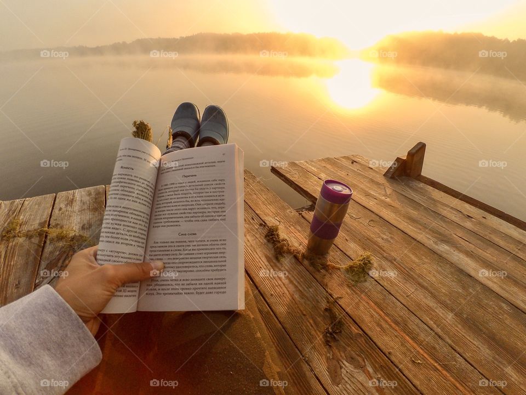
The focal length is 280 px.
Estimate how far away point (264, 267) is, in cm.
60.8
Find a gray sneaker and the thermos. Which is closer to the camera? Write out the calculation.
Gray sneaker: at (186, 122), depth ~ 98.4 cm
Thermos: at (328, 216), depth ~ 57.5 cm
Depths: 57.5 < 98.4
Closer: thermos
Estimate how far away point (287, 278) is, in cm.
58.4
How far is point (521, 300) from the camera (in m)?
0.58
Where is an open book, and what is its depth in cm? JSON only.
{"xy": [176, 226], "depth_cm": 40.6}
